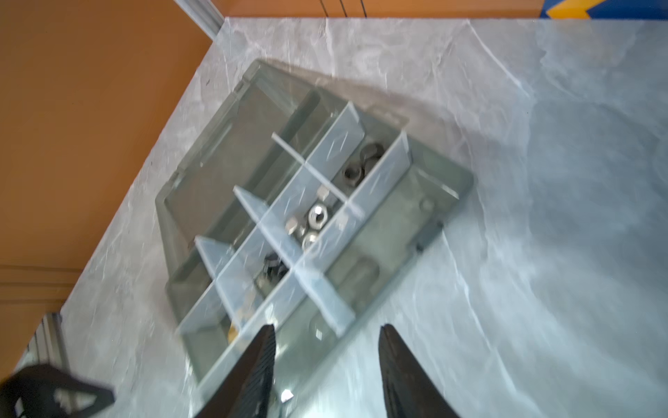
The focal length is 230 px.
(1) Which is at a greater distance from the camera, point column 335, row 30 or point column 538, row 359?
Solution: point column 335, row 30
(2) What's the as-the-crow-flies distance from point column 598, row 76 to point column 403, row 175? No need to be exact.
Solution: around 170 mm
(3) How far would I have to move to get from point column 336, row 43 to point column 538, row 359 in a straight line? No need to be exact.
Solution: around 394 mm
